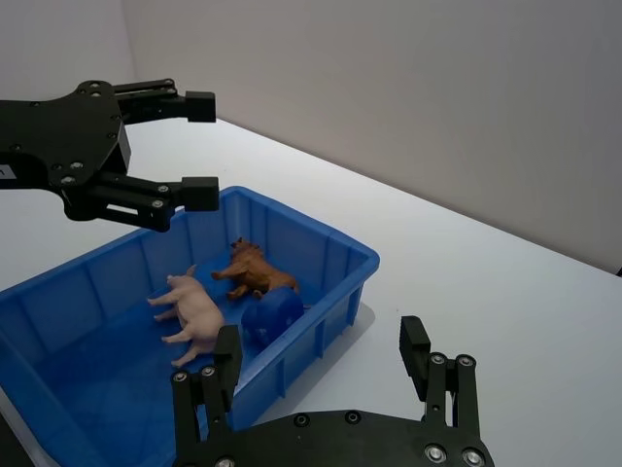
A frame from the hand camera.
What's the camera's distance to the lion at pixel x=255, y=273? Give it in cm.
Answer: 35.5 cm.
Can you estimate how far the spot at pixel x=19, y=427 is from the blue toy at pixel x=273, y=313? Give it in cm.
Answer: About 18.5 cm, straight-line.
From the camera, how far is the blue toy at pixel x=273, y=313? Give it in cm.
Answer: Roughly 29.4 cm from the viewpoint.
